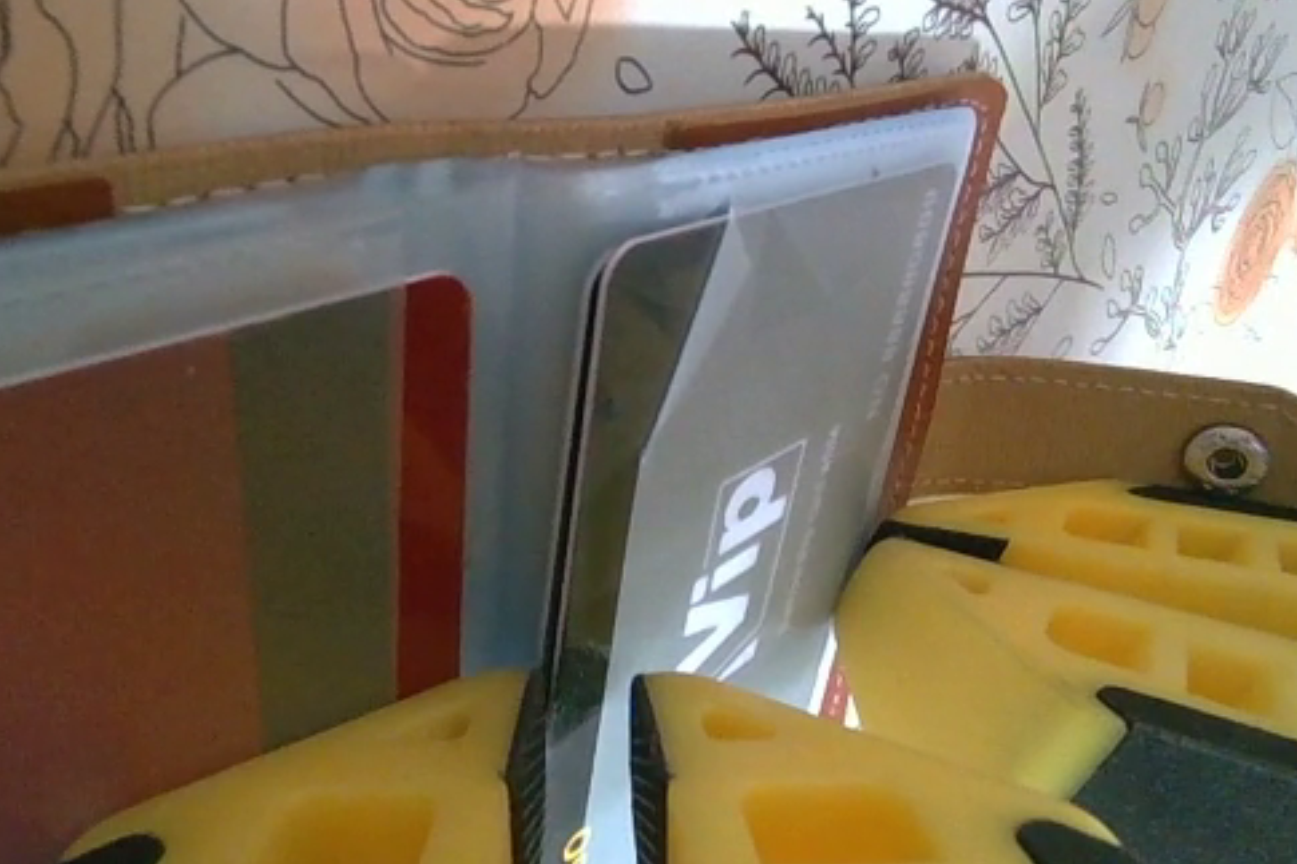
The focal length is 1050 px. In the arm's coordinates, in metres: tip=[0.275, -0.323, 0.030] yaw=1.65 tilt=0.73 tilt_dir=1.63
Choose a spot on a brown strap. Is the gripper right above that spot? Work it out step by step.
Brown strap: pixel (1017, 421)
Where the gripper would land: (578, 706)
Offset right in the picture ~ 0.080 m
Offset up in the picture ~ -0.003 m
Picture right, in the arm's axes = (cos(yaw), sin(yaw)) = (cos(1.65), sin(1.65)) = (-0.079, 0.997)
Picture up, in the arm's axes = (-sin(yaw), cos(yaw)) = (-0.997, -0.079)
Move = offset right * picture right + offset up * picture up = 0.080 * (-0.079, 0.997) + (-0.003) * (-0.997, -0.079) = (-0.003, 0.080) m
Target = tip + move = (0.275, -0.323) + (-0.003, 0.080) = (0.272, -0.243) m
Length of the move = sqrt((-0.003)**2 + 0.080**2) = 0.080 m
Lined up (within 0.02 m)? 0.080 >= 0.02, so no
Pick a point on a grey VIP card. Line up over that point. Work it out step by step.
Grey VIP card: pixel (742, 415)
Where the gripper would land: (578, 706)
Offset right in the picture ~ 0.021 m
Offset up in the picture ~ 0.022 m
Picture right, in the arm's axes = (cos(yaw), sin(yaw)) = (cos(1.65), sin(1.65)) = (-0.079, 0.997)
Picture up, in the arm's axes = (-sin(yaw), cos(yaw)) = (-0.997, -0.079)
Move = offset right * picture right + offset up * picture up = 0.021 * (-0.079, 0.997) + 0.022 * (-0.997, -0.079) = (-0.024, 0.019) m
Target = tip + move = (0.275, -0.323) + (-0.024, 0.019) = (0.251, -0.304) m
Length of the move = sqrt((-0.024)**2 + 0.019**2) = 0.031 m
Already lined up (within 0.02 m)? 0.031 >= 0.02, so no
